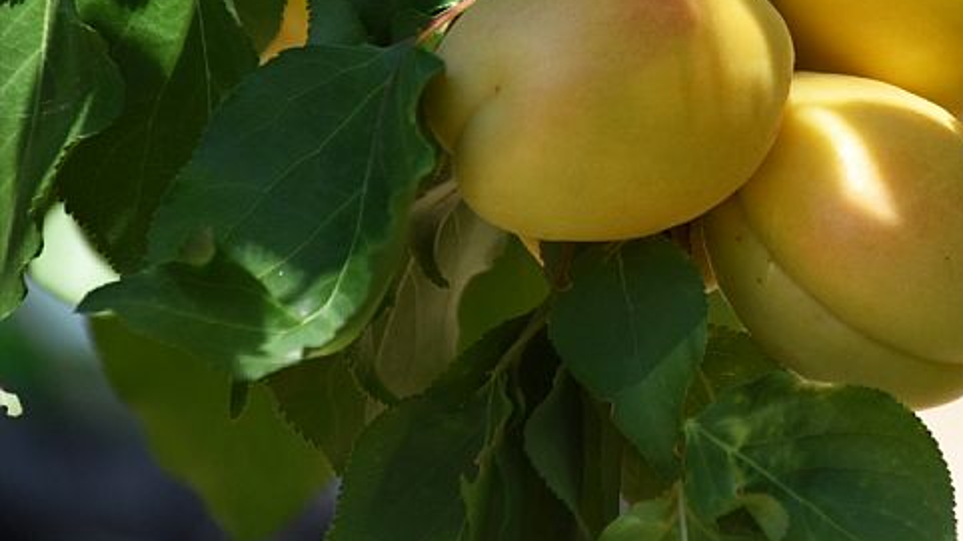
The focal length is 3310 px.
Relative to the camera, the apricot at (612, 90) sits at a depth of 42.7cm.
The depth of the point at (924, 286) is 44.3cm.
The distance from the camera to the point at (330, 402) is 50.2cm.
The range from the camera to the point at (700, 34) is 43.1cm.
